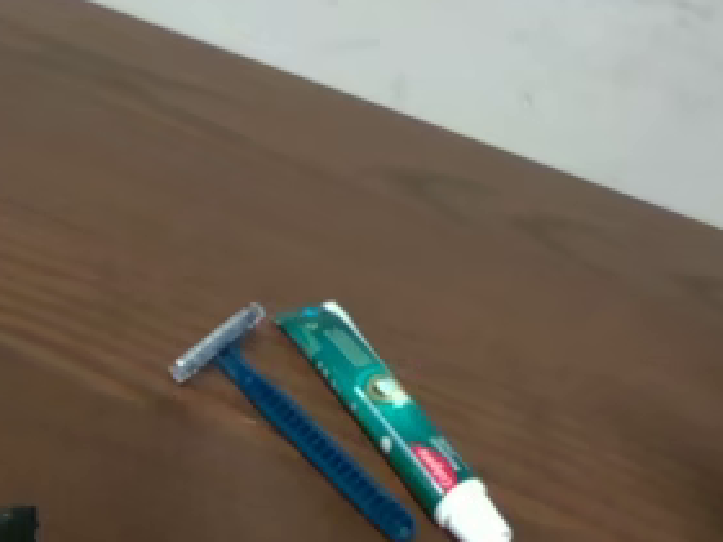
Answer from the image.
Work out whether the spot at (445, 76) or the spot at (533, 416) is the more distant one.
The spot at (445, 76).
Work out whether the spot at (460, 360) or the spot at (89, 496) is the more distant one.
The spot at (460, 360).
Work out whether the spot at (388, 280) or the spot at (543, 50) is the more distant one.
The spot at (543, 50).
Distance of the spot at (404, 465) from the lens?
31.9 centimetres.
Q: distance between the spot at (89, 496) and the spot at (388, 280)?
19.8 centimetres.
